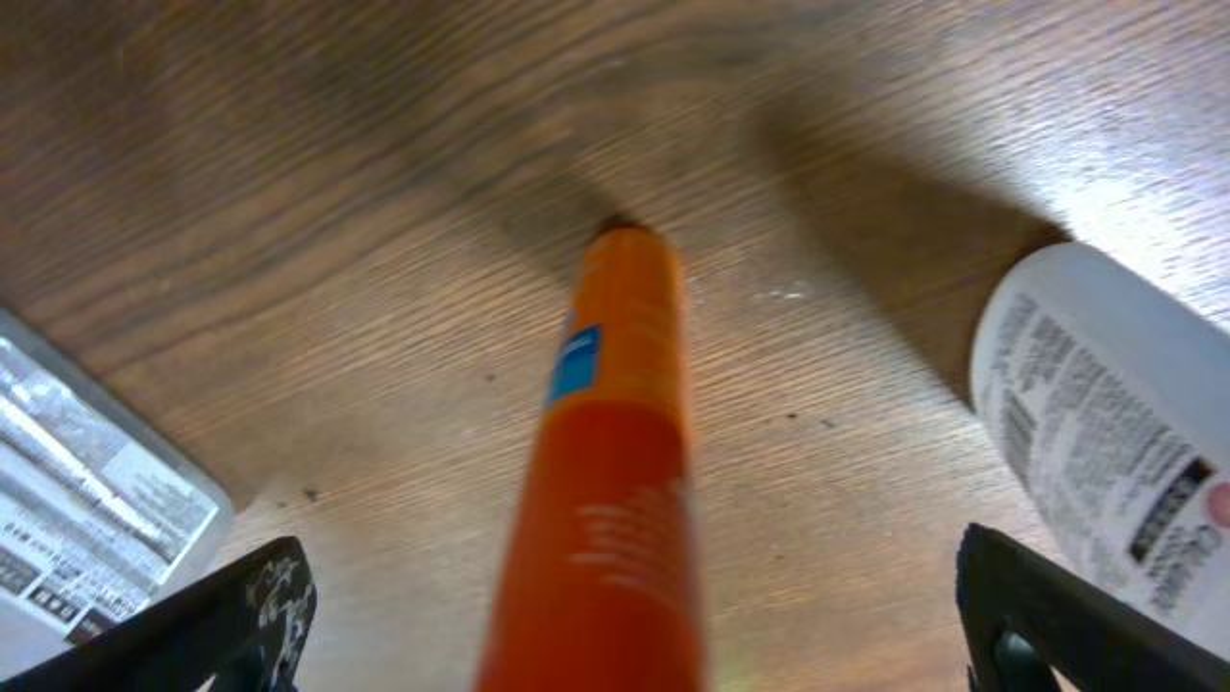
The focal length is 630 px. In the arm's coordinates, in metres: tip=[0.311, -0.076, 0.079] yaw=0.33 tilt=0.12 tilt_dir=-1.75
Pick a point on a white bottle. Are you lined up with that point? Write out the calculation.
White bottle: at (1100, 371)
Going straight down, the gripper lands at: (630, 306)
Offset right in the picture ≈ 0.093 m
Offset up in the picture ≈ 0.013 m (measured parallel to the ground, though from here the point appears below the landing spot)
Picture right, in the arm's axes = (cos(yaw), sin(yaw)) = (cos(0.33), sin(0.33)) = (0.946, 0.324)
Picture up, in the arm's axes = (-sin(yaw), cos(yaw)) = (-0.324, 0.946)
Move = offset right · picture right + offset up · picture up = 0.093 · (0.946, 0.324) + 0.013 · (-0.324, 0.946) = (0.084, 0.042) m
Target = tip + move = (0.311, -0.076) + (0.084, 0.042) = (0.395, -0.034) m
Distance to move = √(0.084² + 0.042²) = 0.094 m
Lined up (within 0.02 m)? 0.094 ≥ 0.02, so no
